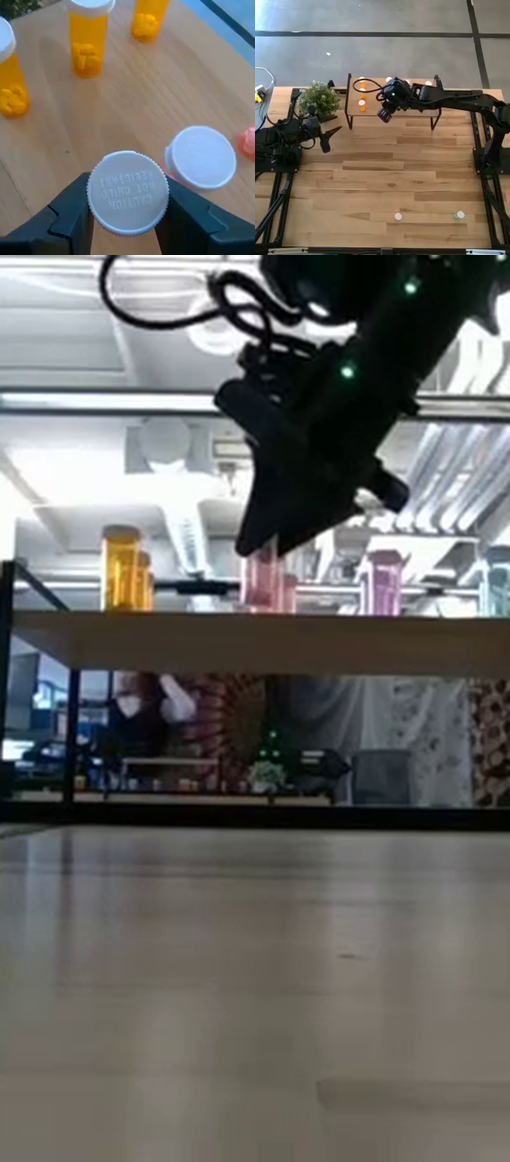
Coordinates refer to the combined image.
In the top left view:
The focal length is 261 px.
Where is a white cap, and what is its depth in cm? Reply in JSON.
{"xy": [128, 166], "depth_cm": 8.5}
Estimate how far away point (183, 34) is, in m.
0.211
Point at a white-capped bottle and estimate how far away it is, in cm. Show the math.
Location: (128, 192)
Edges: (128, 150), (128, 235)
Size in pixels = 235 - 150 = 85 px
True size ≈ 2.6 cm
Distance = focal length · true size / size in pixels = 261 · 2.6 / 85 = 8.0 cm
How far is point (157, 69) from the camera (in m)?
0.194
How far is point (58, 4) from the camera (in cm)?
21.5
